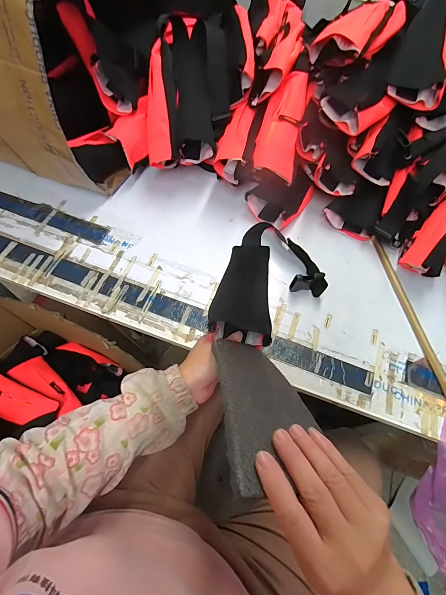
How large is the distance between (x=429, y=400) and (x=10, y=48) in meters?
0.785

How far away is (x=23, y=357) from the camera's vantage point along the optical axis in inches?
38.69

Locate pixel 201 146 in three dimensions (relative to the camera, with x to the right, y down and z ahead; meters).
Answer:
(-0.043, -0.305, 0.613)

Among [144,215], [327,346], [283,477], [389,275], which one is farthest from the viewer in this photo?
[144,215]

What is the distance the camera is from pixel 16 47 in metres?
0.400

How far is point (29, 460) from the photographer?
0.295 metres

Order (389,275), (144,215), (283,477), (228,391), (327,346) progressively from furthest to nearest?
(144,215) → (389,275) → (327,346) → (228,391) → (283,477)

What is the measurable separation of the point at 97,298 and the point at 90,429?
26.4 centimetres

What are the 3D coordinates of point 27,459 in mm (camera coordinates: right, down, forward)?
(-190, 157, 296)

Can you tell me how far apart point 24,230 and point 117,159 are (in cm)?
23.2

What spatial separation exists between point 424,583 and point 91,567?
123.5 cm

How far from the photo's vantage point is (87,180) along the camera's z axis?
0.567 meters

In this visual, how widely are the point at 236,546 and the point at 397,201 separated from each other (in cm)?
62.7

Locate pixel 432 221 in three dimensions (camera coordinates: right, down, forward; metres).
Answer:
(0.380, -0.138, 0.550)

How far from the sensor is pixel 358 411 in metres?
0.476

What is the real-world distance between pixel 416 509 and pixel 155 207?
73.8cm

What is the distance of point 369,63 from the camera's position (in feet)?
1.890

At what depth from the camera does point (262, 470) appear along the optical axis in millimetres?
231

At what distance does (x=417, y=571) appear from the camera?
3.211 ft

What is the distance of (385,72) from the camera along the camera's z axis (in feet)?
1.815

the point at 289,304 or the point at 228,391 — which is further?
the point at 289,304

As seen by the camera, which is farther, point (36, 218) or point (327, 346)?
point (36, 218)

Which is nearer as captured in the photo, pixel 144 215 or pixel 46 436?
pixel 46 436
